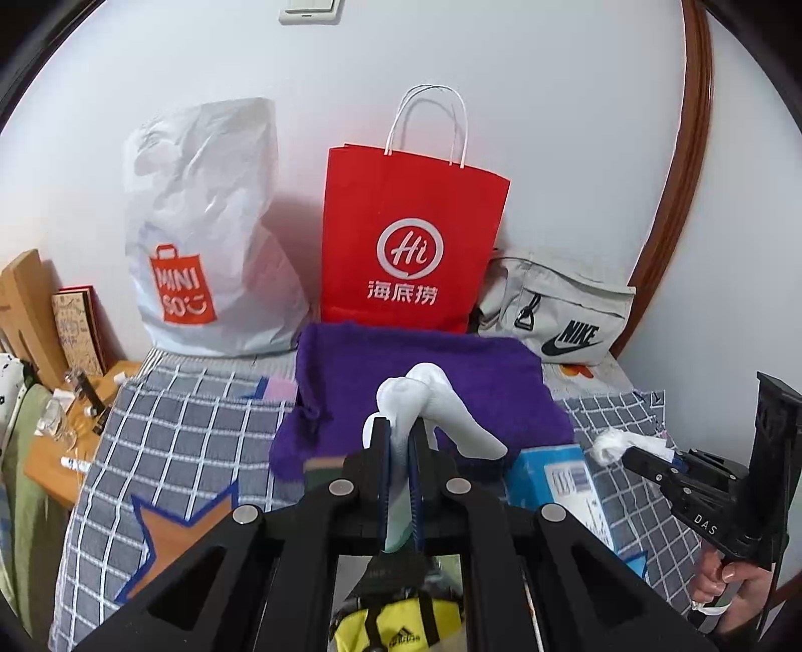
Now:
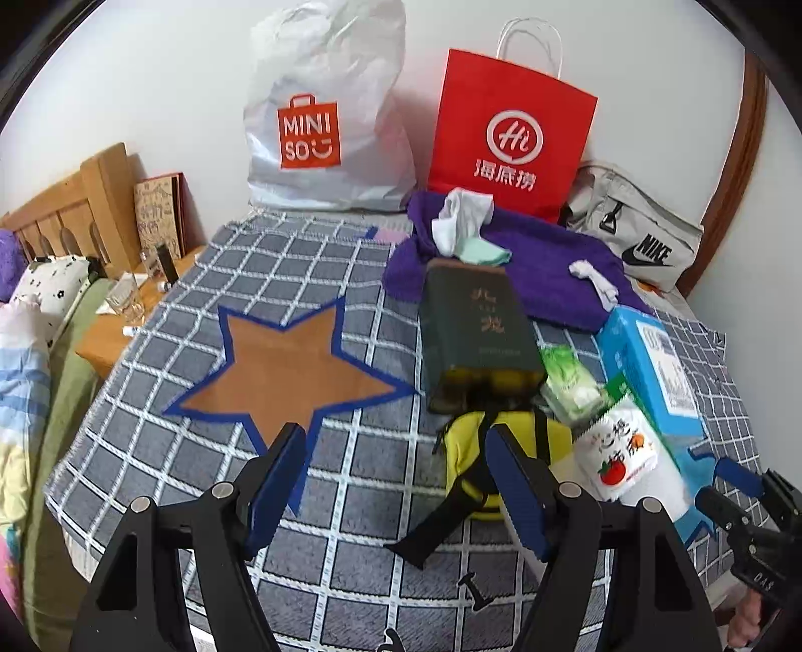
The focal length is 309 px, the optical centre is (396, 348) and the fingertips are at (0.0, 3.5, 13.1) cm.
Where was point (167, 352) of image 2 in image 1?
[101, 544]
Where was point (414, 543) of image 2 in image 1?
out of view
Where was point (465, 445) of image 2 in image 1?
[352, 643]
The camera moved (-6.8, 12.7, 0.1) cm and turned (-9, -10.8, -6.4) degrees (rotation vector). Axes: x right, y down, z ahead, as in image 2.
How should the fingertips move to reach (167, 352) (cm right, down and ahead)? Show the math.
In image 1: (101, 544)
Lens distortion: too large to triangulate
Estimated depth ≈ 22.2 cm
Right of the camera ≈ -20.6 cm
Down from the camera ≈ 0.4 cm
Offset = (right, down, depth) − fingertips = (-20.6, 0.4, 22.2) − (0.0, 3.5, 13.1) = (-20.6, -3.1, 9.1) cm
Would the fingertips close on that exact spot? no
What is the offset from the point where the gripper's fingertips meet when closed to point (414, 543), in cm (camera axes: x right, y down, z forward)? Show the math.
In image 1: out of view, so can't triangulate
Estimated depth ≈ 15.8 cm
Right of the camera ≈ 1.1 cm
Down from the camera ≈ 11.7 cm
Offset = (right, down, depth) − fingertips = (1.1, 11.7, 15.8) − (0.0, 3.5, 13.1) = (1.1, 8.2, 2.7) cm
Would the fingertips close on that exact spot? no
